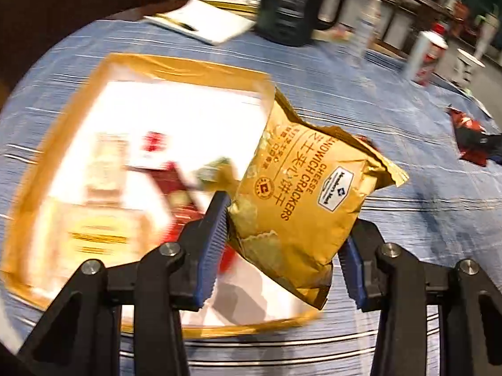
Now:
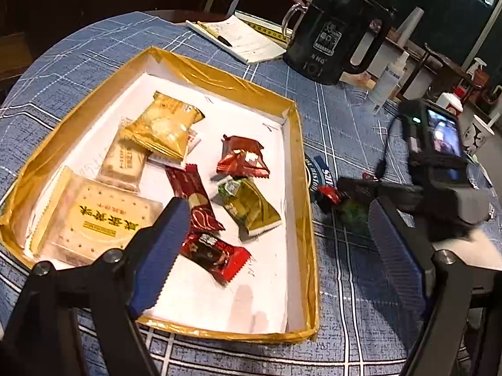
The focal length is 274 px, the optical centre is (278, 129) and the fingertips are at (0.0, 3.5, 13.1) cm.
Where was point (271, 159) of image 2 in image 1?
[253, 136]
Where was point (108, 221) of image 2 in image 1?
[98, 241]
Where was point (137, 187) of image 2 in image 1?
[121, 199]
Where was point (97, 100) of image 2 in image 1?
[70, 121]
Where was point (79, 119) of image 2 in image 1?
[56, 146]
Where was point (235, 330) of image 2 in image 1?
[243, 321]
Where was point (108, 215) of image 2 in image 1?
[97, 235]
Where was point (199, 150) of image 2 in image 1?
[177, 146]
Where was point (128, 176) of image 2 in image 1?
[111, 190]
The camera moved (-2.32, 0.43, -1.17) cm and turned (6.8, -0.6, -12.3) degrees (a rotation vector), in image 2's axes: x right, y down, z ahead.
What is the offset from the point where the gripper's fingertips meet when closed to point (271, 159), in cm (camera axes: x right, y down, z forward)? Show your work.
In image 1: (253, 136)
Lens distortion: small
Without the rotation = (253, 136) rotated by (-6.8, 0.6, 12.3) degrees = (251, 163)
Disparity in x = 251 - 271 = -20 px
Pixels from centre = 251 - 278 = -27 px
Depth = (focal length · move right - pixels from centre · move ahead) / disparity = (274 · (-2.32) - (-27) · (-1.17)) / (-20) = (-635.68 - 31.59) / (-20) = -667.27 / (-20) = 33.4 cm
Right of the camera = (x - centre x) · depth / focal length = (271 - 278) · 33.4 / 274 = -0.9 cm
Down from the camera = (y - centre y) · depth / focal length = (159 - 129) · 33.4 / 274 = 3.7 cm
Offset = (right, down, depth) - fingertips = (-0.9, 3.7, 33.4) - (0.0, 3.5, 13.1) = (-0.9, 0.2, 20.3) cm
If I closed now, would that point be between the fingertips? no
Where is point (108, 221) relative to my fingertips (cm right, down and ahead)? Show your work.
In image 1: (98, 241)
Lens distortion: too large to triangulate
Depth by eye ≈ 16.0 cm
Right of the camera ≈ -12.1 cm
Down from the camera ≈ 6.5 cm
Offset = (right, down, depth) - fingertips = (-12.1, 6.5, 16.0) - (0.0, 3.5, 13.1) = (-12.1, 3.0, 2.9) cm
If I closed now, would that point be between the fingertips? no
